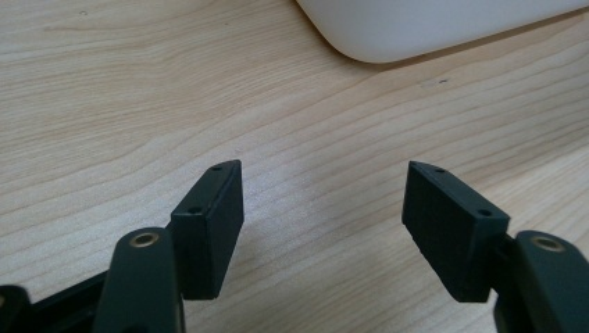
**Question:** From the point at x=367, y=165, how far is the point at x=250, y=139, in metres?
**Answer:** Around 0.054 m, point to point.

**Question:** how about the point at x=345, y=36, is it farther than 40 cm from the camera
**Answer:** No

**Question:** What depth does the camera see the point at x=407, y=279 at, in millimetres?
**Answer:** Close to 113 mm.

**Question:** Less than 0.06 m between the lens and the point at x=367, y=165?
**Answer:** No

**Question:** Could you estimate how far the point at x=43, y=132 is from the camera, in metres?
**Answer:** It's roughly 0.133 m from the lens.

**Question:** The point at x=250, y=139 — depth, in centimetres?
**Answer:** Around 13.9 cm.

